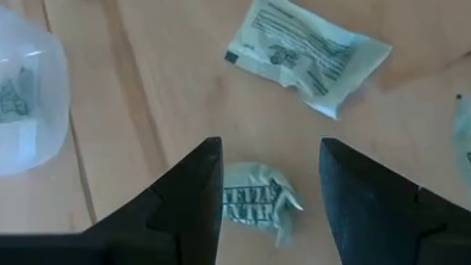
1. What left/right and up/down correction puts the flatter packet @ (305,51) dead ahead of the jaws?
Right by 1.5 cm / up by 1.9 cm
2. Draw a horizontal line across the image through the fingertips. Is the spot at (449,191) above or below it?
Below
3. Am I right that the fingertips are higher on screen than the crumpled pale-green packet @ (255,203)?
Yes
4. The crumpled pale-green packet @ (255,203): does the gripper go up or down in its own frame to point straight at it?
Down
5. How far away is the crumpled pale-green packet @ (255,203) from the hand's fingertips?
Approximately 3.3 cm
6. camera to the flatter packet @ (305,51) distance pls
Approximately 14.1 cm
